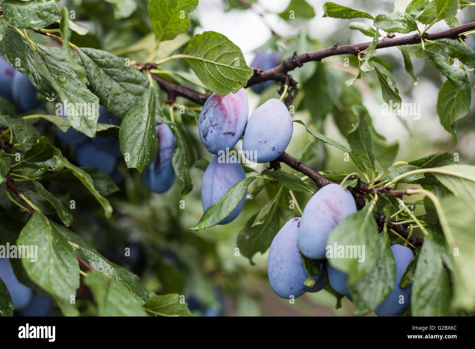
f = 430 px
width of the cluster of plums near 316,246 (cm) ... 8.4
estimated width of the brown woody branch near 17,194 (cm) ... 0.4
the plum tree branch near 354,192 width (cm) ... 1.0
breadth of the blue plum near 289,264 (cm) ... 3.3
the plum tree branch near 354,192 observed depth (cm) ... 26.7
